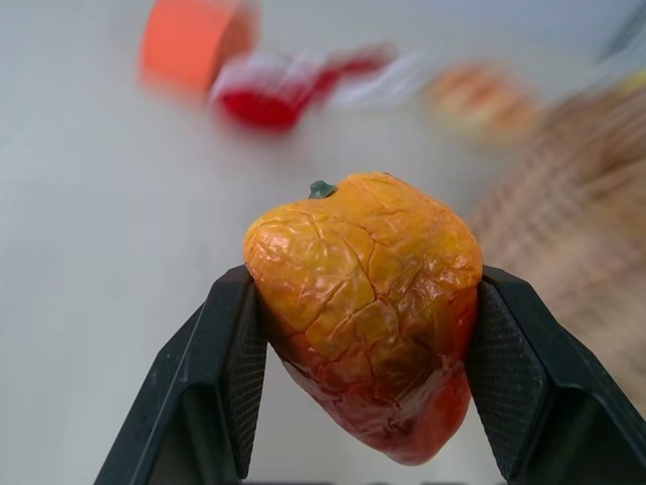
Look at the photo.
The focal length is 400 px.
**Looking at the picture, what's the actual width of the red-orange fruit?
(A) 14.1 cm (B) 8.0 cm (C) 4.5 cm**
(C) 4.5 cm

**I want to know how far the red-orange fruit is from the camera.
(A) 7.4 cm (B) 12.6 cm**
(A) 7.4 cm

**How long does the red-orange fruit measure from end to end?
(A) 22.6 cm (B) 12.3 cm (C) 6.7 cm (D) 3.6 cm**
(C) 6.7 cm

